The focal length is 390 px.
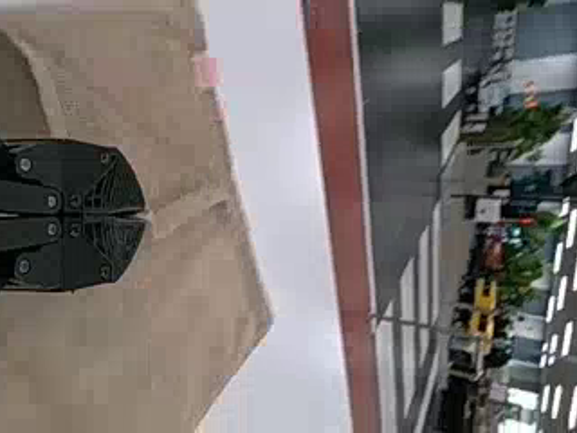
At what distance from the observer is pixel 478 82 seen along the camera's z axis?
31.313 ft

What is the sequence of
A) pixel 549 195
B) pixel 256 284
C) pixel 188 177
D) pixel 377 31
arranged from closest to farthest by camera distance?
pixel 188 177
pixel 256 284
pixel 377 31
pixel 549 195

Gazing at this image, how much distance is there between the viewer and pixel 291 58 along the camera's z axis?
0.454 meters

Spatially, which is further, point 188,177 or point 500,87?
point 500,87

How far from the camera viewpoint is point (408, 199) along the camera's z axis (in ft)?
15.089

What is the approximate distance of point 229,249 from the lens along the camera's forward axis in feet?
1.194

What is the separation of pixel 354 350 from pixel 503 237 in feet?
34.549

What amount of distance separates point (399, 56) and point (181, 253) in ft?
13.266

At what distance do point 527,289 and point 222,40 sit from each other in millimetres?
11049

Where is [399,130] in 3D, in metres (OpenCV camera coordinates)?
(1.137, -0.883, 4.059)

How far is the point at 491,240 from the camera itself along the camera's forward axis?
1191.5 cm

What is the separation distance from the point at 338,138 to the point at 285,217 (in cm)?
227.0

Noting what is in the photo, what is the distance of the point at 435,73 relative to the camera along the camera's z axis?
5.459 metres

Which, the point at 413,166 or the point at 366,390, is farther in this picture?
the point at 413,166

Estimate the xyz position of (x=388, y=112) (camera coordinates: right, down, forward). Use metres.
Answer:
(0.929, -0.968, 3.670)

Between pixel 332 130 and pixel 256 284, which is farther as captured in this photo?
pixel 332 130

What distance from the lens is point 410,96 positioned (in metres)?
4.356

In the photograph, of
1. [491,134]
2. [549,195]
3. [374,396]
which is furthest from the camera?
[491,134]

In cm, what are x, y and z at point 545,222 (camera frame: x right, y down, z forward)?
(770.1, 18.9, 1192.7)

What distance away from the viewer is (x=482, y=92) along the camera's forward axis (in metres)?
8.271

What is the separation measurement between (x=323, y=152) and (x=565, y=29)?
45.690 feet

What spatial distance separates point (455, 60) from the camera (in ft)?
22.605

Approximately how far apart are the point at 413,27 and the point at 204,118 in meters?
4.661
